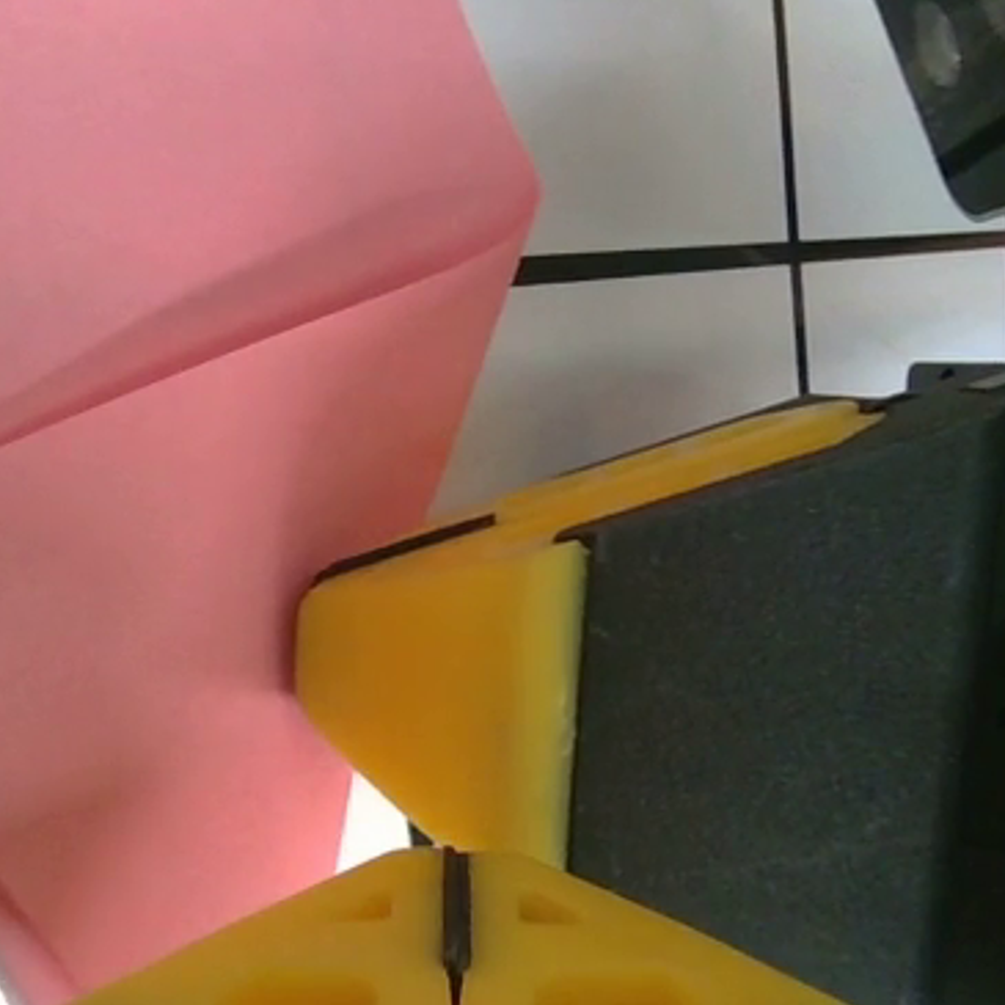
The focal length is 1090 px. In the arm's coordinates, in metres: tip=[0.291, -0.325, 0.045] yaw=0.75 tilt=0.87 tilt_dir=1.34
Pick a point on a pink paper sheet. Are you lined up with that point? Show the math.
Pink paper sheet: at (50, 202)
Spot straight below the gripper: (230, 817)
Offset right in the picture ≈ -0.021 m
Offset up in the picture ≈ 0.063 m
Picture right, in the arm's axes = (cos(yaw), sin(yaw)) = (cos(0.75), sin(0.75)) = (0.732, 0.682)
Picture up, in the arm's axes = (-sin(yaw), cos(yaw)) = (-0.682, 0.732)
Move = offset right * picture right + offset up * picture up = -0.021 * (0.732, 0.682) + 0.063 * (-0.682, 0.732) = (-0.058, 0.032) m
Goal = tip + move = (0.291, -0.325) + (-0.058, 0.032) = (0.233, -0.293) m
Distance to move = sqrt((-0.058)^2 + 0.032^2) = 0.066 m
Lined up (within 0.02 m)? 0.066 >= 0.02, so no
